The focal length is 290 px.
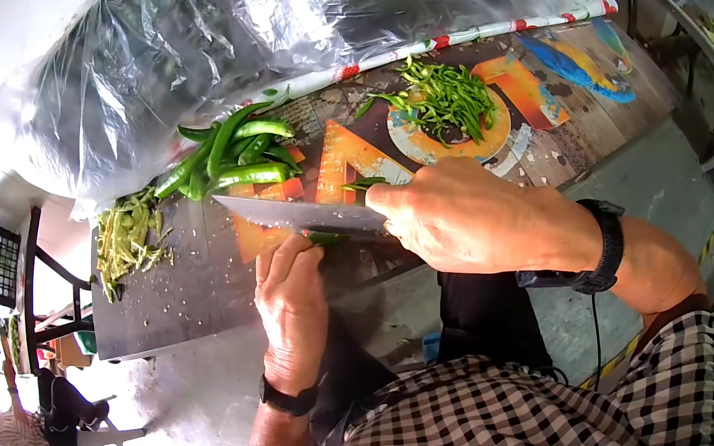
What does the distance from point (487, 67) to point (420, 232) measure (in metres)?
0.305

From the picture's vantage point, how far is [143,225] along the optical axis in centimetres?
37.3

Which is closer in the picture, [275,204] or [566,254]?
[566,254]

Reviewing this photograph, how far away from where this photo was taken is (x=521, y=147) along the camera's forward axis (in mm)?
292

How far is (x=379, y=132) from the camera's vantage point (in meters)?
0.338

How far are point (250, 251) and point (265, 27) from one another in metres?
0.280

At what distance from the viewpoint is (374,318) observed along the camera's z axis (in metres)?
1.026

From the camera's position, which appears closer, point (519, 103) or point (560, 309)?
point (519, 103)

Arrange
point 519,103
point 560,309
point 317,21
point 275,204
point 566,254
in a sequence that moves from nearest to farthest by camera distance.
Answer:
point 566,254 → point 275,204 → point 317,21 → point 519,103 → point 560,309

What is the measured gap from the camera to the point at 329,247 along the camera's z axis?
0.313 meters

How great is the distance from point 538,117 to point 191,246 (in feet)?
1.577

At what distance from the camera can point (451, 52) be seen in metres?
0.355

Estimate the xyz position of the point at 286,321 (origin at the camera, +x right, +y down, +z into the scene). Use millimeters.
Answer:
(-60, 85, 237)

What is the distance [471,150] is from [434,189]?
16.8 centimetres

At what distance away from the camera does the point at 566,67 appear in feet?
1.019

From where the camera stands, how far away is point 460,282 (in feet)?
1.631

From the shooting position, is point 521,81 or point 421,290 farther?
point 421,290

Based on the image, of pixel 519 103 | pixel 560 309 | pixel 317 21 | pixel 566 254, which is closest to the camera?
pixel 566 254

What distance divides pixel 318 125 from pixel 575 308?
40.55 inches

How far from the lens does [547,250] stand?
0.456ft

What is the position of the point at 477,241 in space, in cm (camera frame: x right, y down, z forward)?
(6.8, 1.1, 15.6)

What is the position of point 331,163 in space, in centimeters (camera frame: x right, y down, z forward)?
(-3.0, -7.0, 33.7)

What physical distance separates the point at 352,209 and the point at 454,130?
17.8cm
